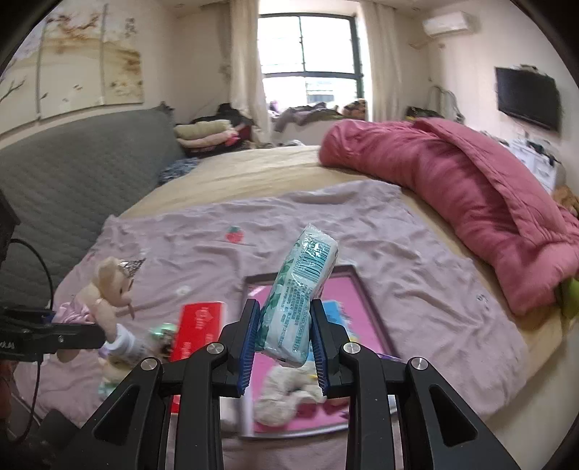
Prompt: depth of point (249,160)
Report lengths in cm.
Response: 147 centimeters.

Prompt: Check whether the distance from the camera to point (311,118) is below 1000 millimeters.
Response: Nope.

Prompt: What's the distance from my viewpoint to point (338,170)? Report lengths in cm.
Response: 112 centimeters.

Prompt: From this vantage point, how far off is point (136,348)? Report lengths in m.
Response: 0.27 meters.

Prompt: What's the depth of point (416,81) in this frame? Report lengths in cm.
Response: 219 centimeters.

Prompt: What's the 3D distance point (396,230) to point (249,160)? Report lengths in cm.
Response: 120 centimeters.

